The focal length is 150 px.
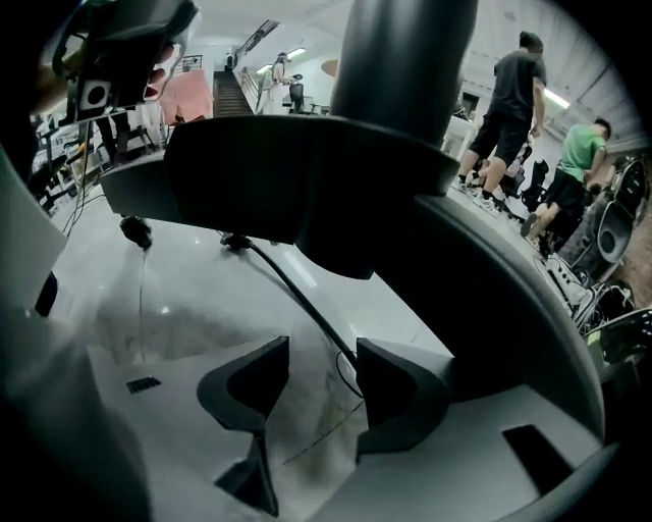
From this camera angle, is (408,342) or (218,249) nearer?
(408,342)

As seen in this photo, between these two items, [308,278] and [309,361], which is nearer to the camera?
[309,361]

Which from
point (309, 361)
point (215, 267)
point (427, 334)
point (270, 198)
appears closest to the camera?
point (270, 198)

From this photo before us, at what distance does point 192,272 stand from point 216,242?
55mm

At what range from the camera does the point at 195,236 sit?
18.6 centimetres

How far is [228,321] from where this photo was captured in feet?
0.399

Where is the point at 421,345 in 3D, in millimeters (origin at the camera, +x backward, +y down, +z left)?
(-129, 83, -99)

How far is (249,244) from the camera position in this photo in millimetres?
178

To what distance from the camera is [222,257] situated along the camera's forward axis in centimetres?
16.9

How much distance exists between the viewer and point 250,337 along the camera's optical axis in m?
0.117

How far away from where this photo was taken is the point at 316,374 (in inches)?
4.22

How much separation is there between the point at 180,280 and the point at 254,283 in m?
0.090

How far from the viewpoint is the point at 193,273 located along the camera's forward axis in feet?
0.480

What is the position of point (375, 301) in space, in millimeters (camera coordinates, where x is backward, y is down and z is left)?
(-162, 42, -58)

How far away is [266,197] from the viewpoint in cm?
9.1

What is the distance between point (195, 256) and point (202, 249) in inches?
0.54

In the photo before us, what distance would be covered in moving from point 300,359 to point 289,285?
73 mm

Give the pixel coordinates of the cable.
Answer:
[300, 297]
